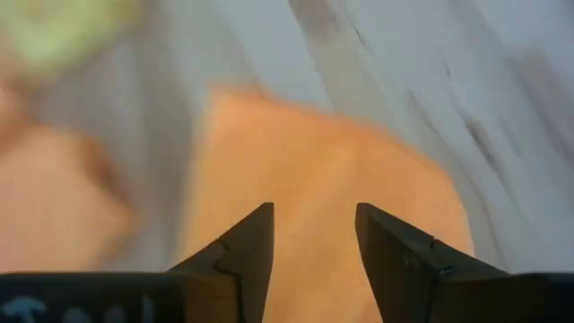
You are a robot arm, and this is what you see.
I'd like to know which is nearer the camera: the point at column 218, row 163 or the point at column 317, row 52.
The point at column 218, row 163.
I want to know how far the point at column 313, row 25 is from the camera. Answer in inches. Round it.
9 inches.
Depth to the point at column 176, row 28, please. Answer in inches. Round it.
9 inches.
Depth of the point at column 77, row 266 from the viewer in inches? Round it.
6 inches.
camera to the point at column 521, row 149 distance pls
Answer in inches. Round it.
7 inches.
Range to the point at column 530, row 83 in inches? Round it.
8 inches.
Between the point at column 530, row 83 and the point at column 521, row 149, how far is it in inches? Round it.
2 inches.
